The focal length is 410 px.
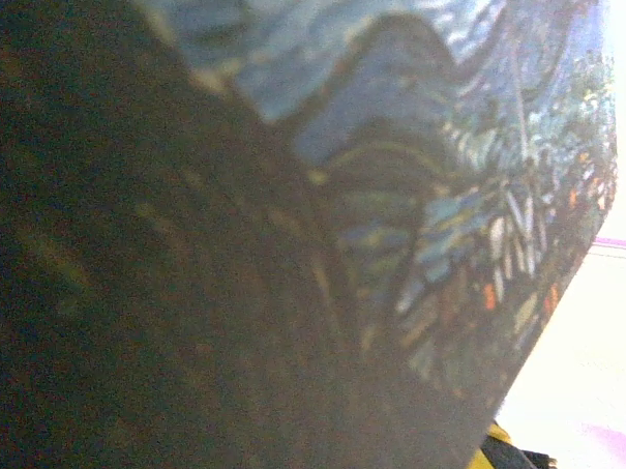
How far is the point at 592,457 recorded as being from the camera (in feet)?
2.059

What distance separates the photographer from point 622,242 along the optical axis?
74.1 centimetres

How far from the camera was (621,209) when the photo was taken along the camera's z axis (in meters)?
0.670

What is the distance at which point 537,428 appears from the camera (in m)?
0.666

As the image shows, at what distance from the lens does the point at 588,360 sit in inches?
27.35

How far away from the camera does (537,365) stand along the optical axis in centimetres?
71.2

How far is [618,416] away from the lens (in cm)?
64.5

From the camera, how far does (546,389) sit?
69.0 cm

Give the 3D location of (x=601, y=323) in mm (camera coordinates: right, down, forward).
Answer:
(506, 156, 717)

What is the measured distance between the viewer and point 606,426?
642mm
